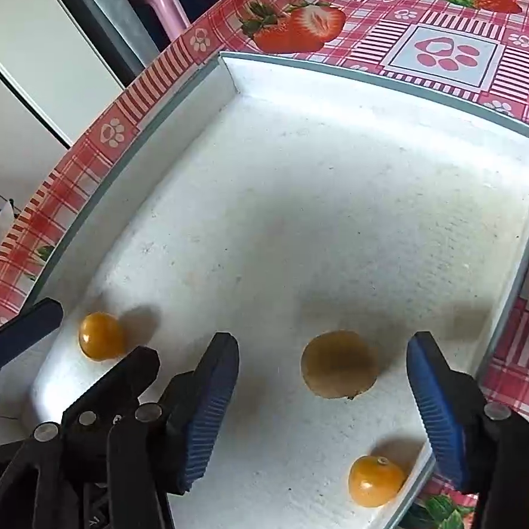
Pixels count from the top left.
Trimming the image from the top edge downward, which of the yellow fruit at pixel (375, 480) or the tan round fruit at pixel (338, 364) stays visible longer?
the yellow fruit

For a grab at the centre of this view, which way should the robot correct to get the yellow fruit at pixel (375, 480), right or left?
right

